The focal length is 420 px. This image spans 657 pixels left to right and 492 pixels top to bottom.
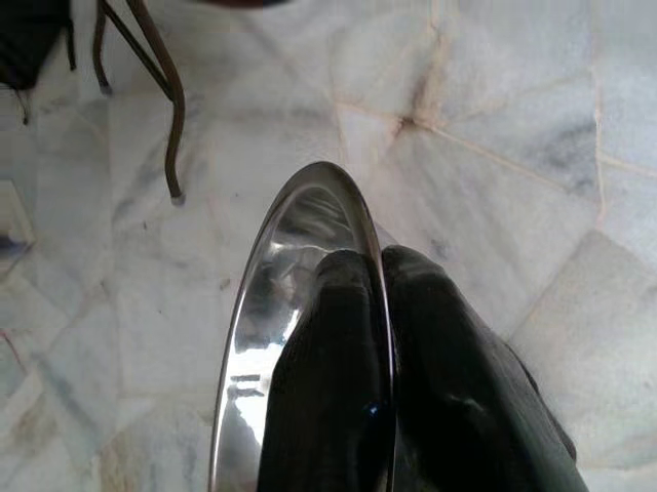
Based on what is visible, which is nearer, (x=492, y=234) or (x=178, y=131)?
(x=492, y=234)

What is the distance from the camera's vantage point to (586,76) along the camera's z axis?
62.4 centimetres

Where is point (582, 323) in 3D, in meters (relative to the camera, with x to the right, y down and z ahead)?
(0.368, 0.121, 0.584)

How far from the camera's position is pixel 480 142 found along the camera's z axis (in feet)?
2.218

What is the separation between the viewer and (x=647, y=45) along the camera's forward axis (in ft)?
1.953

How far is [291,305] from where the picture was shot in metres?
0.208

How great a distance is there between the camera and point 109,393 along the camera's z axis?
0.994m

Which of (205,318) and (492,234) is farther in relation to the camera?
(205,318)

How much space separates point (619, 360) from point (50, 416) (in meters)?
1.297

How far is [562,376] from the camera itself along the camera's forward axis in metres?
0.586

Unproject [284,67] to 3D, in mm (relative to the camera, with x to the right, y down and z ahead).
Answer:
(-90, -369, 872)

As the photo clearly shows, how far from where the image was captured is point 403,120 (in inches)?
29.16

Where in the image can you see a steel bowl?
[299,309]

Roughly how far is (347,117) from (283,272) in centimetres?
64.5

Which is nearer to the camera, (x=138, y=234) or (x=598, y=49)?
(x=598, y=49)

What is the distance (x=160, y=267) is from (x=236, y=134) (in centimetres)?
35.8

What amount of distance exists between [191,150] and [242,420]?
2.822 feet

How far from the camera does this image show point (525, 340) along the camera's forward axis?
0.612 metres
